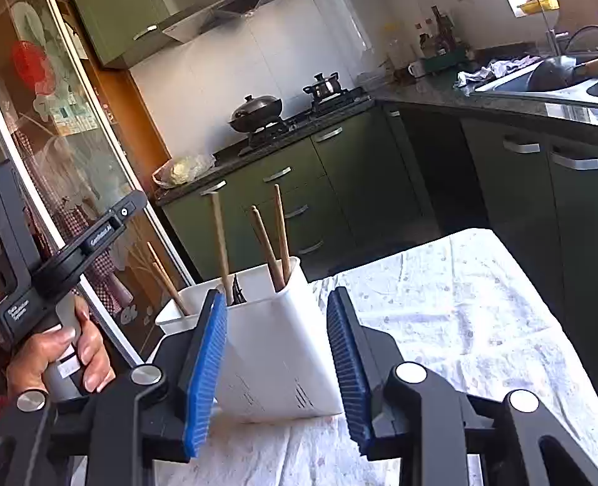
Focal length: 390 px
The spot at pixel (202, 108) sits 2.31 metres from the camera.
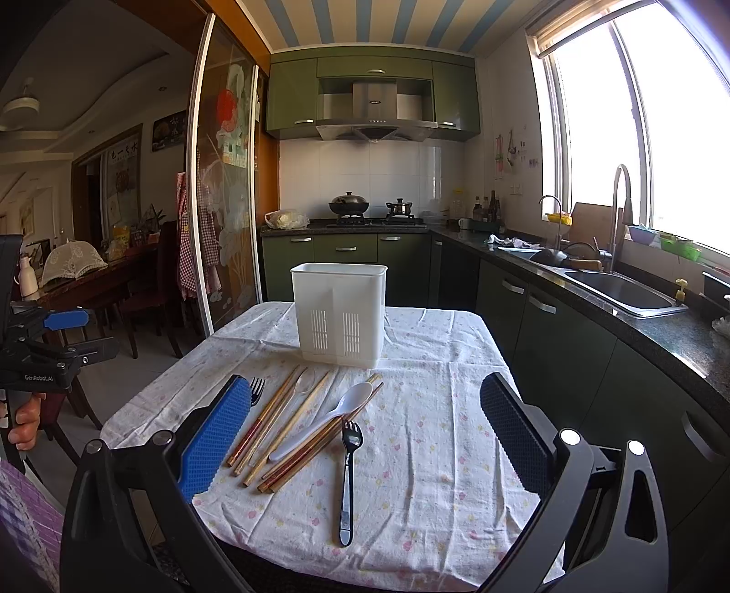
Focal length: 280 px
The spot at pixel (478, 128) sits 1.87 metres from the camera.
